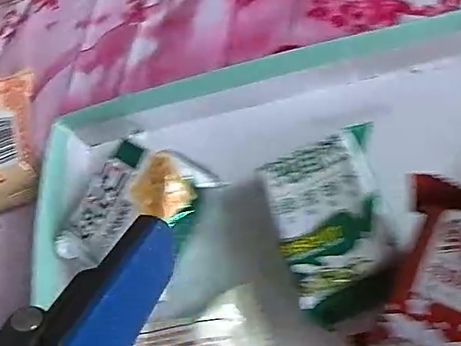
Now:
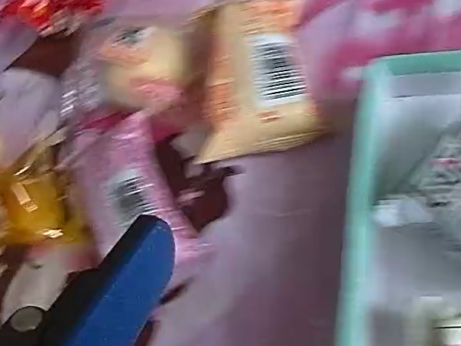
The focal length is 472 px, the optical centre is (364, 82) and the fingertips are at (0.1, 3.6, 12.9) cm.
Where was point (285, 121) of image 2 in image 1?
[9, 181]
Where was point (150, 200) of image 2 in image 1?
out of view
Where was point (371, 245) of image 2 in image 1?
[56, 275]
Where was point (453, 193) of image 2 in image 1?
[93, 226]
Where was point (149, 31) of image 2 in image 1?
out of view
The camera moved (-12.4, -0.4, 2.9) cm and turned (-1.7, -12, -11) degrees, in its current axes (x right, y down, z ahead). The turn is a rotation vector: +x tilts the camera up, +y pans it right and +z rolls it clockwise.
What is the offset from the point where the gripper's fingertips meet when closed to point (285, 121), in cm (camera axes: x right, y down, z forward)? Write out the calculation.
Match in image 1: (9, 181)
Lens distortion: too large to triangulate
Depth: about 21.9 cm
Right of the camera = (x - centre x) * depth / focal length = (285 - 364) * 21.9 / 472 = -3.7 cm
Down from the camera = (y - centre y) * depth / focal length = (121 - 82) * 21.9 / 472 = 1.8 cm
Offset = (right, down, depth) - fingertips = (-3.7, 1.8, 21.9) - (0.1, 3.6, 12.9) = (-3.8, -1.8, 9.0) cm
Would closing now pinch that exact spot? no
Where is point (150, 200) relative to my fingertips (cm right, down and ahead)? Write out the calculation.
Match in image 1: out of view, so can't triangulate
Depth: about 19.9 cm
Right of the camera: about -10.0 cm
Down from the camera: about 5.5 cm
Offset = (right, down, depth) - fingertips = (-10.0, 5.5, 19.9) - (0.1, 3.6, 12.9) = (-10.1, 1.9, 7.0) cm
Would closing now pinch that exact spot? no
